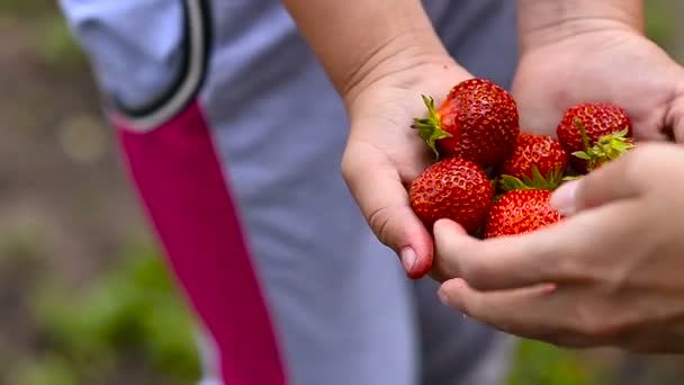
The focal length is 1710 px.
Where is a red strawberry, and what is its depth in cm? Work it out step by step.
Pixel: (471, 123)
Endpoints: (413, 126), (518, 121)
Apparent size = √((518 − 413)² + (126 − 121)²) = 105 px
True size ≈ 3.8 cm
Depth = focal length × true size ÷ apparent size = 1710 × 3.8 ÷ 105 = 61.9 cm
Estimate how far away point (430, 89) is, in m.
0.63
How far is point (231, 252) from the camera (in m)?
0.73
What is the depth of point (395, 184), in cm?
59.4
